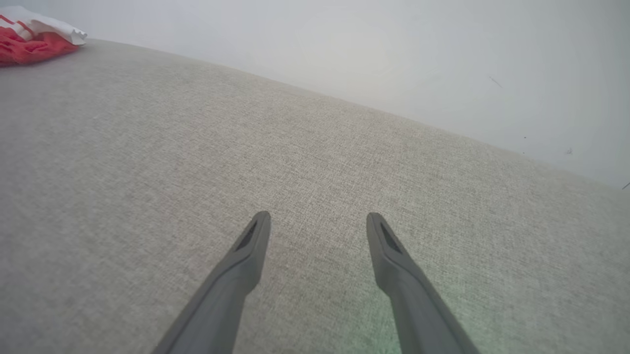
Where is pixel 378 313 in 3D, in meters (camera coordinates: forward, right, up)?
(0.098, 0.026, -0.055)

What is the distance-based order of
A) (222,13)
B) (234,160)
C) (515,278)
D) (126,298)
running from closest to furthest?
(126,298) → (515,278) → (234,160) → (222,13)

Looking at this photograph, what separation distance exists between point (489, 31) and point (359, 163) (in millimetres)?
294

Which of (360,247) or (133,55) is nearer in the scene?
(360,247)

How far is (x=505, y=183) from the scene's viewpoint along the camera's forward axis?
0.172 m

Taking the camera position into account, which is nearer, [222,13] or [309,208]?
[309,208]

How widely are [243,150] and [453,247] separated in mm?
137

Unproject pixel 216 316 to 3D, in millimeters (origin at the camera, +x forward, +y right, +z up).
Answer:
(66, -26, -38)

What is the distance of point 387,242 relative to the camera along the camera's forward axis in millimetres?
87

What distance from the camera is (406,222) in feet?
0.437

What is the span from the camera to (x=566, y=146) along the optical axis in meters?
0.340

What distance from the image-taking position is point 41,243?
106mm

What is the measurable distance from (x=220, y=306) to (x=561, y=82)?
17.64 inches

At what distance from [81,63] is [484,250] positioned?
1.364 ft

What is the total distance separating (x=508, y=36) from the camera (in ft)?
0.973

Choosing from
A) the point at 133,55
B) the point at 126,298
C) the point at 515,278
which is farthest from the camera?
the point at 133,55

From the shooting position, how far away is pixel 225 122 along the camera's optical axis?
0.624 feet

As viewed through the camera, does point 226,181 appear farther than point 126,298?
Yes

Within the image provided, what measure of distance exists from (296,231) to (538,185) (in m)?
0.186

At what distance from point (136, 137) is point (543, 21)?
44.0cm

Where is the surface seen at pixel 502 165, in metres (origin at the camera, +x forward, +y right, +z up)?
(0.192, 0.150, 0.009)

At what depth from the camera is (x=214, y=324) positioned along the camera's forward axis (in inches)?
2.52

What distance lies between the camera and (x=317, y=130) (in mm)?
195
